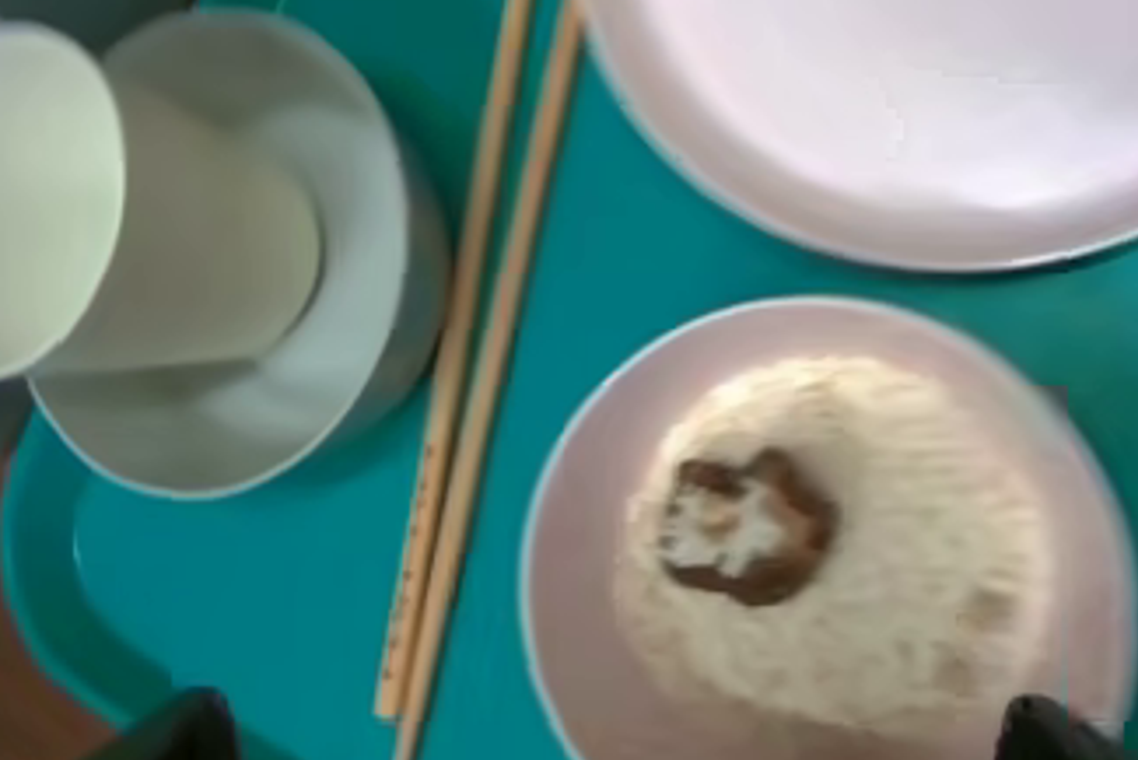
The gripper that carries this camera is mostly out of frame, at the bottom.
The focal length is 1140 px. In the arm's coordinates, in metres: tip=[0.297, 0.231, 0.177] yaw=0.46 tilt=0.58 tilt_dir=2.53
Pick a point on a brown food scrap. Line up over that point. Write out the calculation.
Brown food scrap: pixel (747, 520)
Where the gripper would land: (828, 555)
Error right in the image ≈ -0.018 m
Error up in the image ≈ 0.007 m
Image right, in the arm's axes = (cos(yaw), sin(yaw)) = (cos(0.46), sin(0.46)) = (0.896, 0.444)
Image up, in the arm's axes = (-sin(yaw), cos(yaw)) = (-0.444, 0.896)
Move = error right × image right + error up × image up = -0.018 × (0.896, 0.444) + 0.007 × (-0.444, 0.896) = (-0.019, -0.002) m
New position = tip + move = (0.297, 0.231) + (-0.019, -0.002) = (0.278, 0.229) m
Length of the move = √((-0.019)² + (-0.002)²) = 0.019 m
Already lined up (within 0.02 m)? 0.019 < 0.02, so yes
